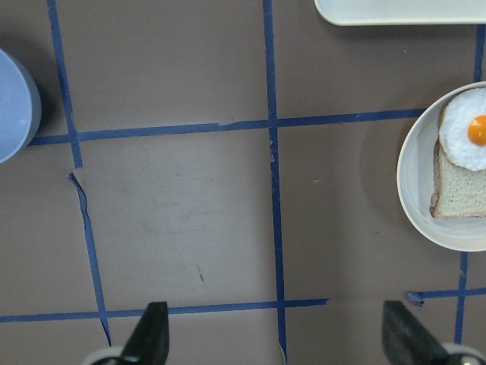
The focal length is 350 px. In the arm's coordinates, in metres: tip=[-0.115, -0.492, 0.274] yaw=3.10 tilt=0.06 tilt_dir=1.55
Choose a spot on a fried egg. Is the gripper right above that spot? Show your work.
Fried egg: pixel (463, 125)
Where the gripper would land: (256, 191)
Error right in the picture ≈ 0.232 m
Error up in the picture ≈ 0.078 m
Picture right, in the arm's axes = (cos(yaw), sin(yaw)) = (cos(3.10), sin(3.10)) = (-0.999, 0.042)
Picture up, in the arm's axes = (-sin(yaw), cos(yaw)) = (-0.042, -0.999)
Move = error right * picture right + error up * picture up = 0.232 * (-0.999, 0.042) + 0.078 * (-0.042, -0.999) = (-0.235, -0.068) m
Goal = tip + move = (-0.115, -0.492) + (-0.235, -0.068) = (-0.350, -0.560) m
Length of the move = sqrt((-0.235)^2 + (-0.068)^2) = 0.245 m
Lined up (within 0.02 m)? 0.245 >= 0.02, so no
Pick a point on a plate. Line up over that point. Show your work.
Plate: pixel (459, 233)
Where the gripper would land: (256, 191)
Error right in the picture ≈ 0.254 m
Error up in the picture ≈ -0.058 m
Picture right, in the arm's axes = (cos(yaw), sin(yaw)) = (cos(3.10), sin(3.10)) = (-0.999, 0.042)
Picture up, in the arm's axes = (-sin(yaw), cos(yaw)) = (-0.042, -0.999)
Move = error right * picture right + error up * picture up = 0.254 * (-0.999, 0.042) + (-0.058) * (-0.042, -0.999) = (-0.251, 0.069) m
Goal = tip + move = (-0.115, -0.492) + (-0.251, 0.069) = (-0.366, -0.423) m
Length of the move = sqrt((-0.251)^2 + 0.069^2) = 0.260 m
Lined up already (within 0.02 m)? 0.260 >= 0.02, so no
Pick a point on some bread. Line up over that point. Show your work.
Bread: pixel (459, 186)
Where the gripper would land: (256, 191)
Error right in the picture ≈ 0.241 m
Error up in the picture ≈ 0.005 m
Picture right, in the arm's axes = (cos(yaw), sin(yaw)) = (cos(3.10), sin(3.10)) = (-0.999, 0.042)
Picture up, in the arm's axes = (-sin(yaw), cos(yaw)) = (-0.042, -0.999)
Move = error right * picture right + error up * picture up = 0.241 * (-0.999, 0.042) + 0.005 * (-0.042, -0.999) = (-0.241, 0.005) m
Goal = tip + move = (-0.115, -0.492) + (-0.241, 0.005) = (-0.356, -0.487) m
Length of the move = sqrt((-0.241)^2 + 0.005^2) = 0.241 m
Lined up already (within 0.02 m)? 0.241 >= 0.02, so no
